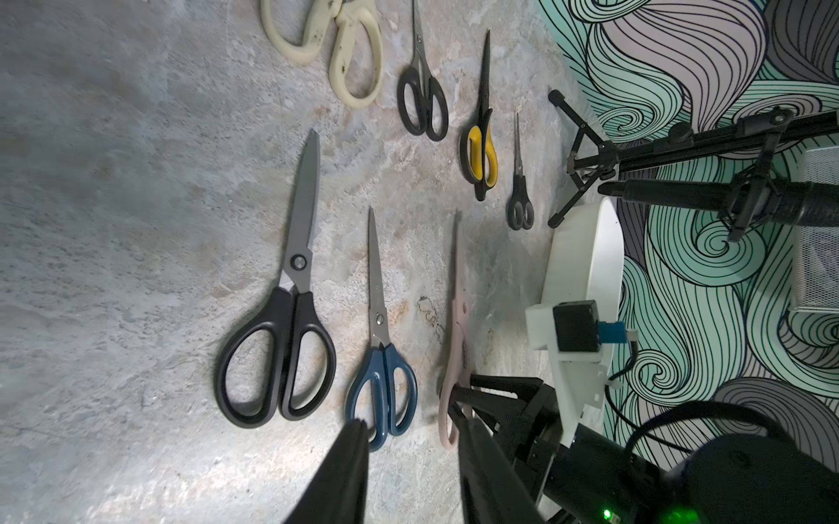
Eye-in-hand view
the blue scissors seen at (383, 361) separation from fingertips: 13.5 centimetres
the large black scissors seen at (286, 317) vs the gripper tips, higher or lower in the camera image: higher
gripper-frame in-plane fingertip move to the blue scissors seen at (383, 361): left 2.4 centimetres / down 7.5 centimetres
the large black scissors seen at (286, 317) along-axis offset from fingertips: 8.2 centimetres
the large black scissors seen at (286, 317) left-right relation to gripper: left
